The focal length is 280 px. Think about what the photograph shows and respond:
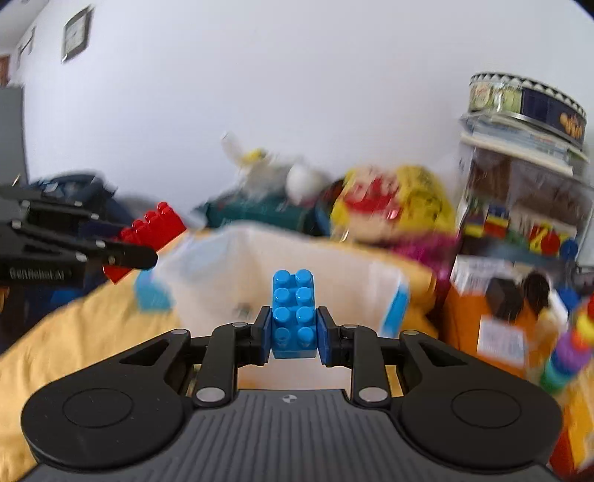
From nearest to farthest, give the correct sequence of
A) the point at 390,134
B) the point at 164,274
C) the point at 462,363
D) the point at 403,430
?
the point at 403,430 → the point at 462,363 → the point at 164,274 → the point at 390,134

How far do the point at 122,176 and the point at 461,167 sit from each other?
1149mm

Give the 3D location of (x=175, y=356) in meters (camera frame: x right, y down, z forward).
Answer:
(-0.035, 0.032, 0.072)

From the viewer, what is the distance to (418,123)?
0.57m

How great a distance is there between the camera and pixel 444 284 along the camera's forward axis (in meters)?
0.43

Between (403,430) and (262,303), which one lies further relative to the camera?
(262,303)

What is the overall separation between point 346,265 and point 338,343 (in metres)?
0.25

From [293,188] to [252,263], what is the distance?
11.53 inches

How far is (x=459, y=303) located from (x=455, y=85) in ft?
1.67

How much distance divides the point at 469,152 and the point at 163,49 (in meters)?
0.92

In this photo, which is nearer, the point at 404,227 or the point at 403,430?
the point at 403,430

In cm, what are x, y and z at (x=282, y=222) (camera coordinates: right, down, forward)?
(-2.4, -5.8, 60.7)

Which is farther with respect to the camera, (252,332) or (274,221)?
(274,221)

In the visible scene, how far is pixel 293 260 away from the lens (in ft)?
1.26

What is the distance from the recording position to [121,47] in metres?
0.67

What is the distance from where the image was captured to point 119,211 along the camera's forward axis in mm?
713

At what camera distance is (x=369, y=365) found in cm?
7.1

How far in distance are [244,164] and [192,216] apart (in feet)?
1.38

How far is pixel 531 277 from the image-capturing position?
1.026ft

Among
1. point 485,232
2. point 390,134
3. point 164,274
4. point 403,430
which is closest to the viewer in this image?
point 403,430

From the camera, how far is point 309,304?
132mm

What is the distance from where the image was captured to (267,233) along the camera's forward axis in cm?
39.2

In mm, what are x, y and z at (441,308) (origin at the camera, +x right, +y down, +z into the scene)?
(263, 106, 435)
